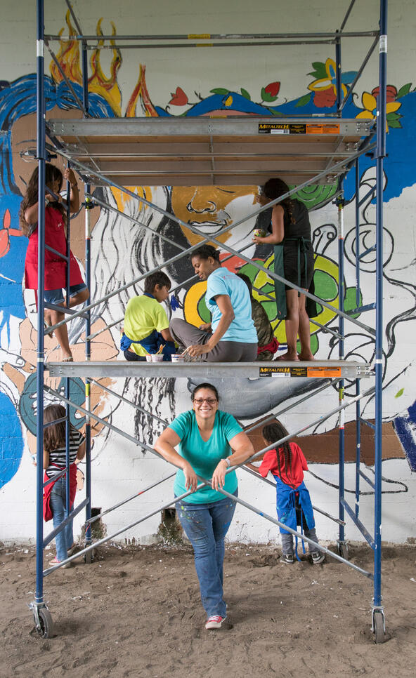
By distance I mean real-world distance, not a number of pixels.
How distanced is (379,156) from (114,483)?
11.9 feet

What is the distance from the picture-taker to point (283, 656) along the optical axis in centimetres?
298

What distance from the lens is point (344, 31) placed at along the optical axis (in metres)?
4.75

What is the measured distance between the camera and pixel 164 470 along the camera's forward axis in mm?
4738

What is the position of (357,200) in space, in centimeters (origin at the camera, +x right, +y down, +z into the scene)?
(120, -112, 396)

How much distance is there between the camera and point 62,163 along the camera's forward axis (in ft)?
15.8

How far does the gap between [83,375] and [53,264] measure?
105 cm

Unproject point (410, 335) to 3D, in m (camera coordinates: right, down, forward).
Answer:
(1.95, -0.03, 4.73)

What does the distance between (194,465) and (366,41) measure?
14.1ft

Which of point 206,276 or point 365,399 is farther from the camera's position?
point 365,399

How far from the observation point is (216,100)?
15.7 ft

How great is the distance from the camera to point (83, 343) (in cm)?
484

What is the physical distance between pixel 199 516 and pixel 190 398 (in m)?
1.67

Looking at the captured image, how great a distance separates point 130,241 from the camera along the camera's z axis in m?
4.86

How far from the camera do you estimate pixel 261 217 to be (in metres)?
4.83

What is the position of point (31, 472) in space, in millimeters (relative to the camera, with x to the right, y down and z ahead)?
(-1716, 1305, 4793)

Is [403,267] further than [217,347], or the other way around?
[403,267]

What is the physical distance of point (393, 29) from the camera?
473 cm

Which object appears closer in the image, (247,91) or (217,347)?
(217,347)

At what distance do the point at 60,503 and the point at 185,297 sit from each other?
2.20 metres

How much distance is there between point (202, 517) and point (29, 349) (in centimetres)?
259
